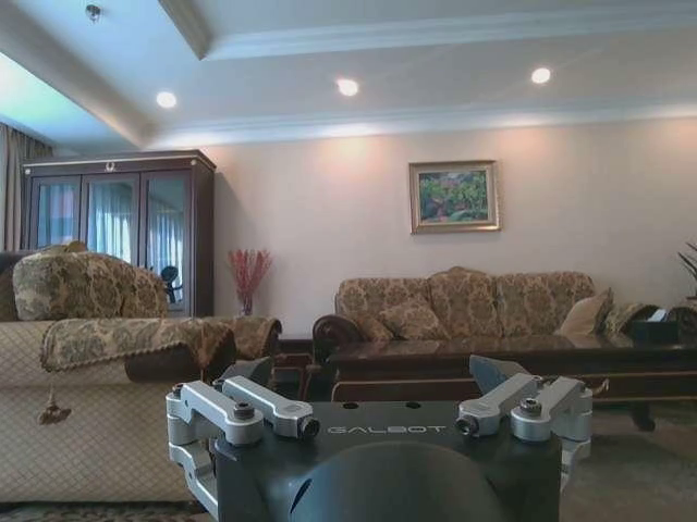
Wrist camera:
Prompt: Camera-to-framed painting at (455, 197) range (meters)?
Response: 3.82 meters from the camera.

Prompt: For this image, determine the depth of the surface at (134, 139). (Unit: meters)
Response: Its depth is about 3.93 meters.

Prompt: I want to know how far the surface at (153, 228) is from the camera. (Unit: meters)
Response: 3.56 meters from the camera.

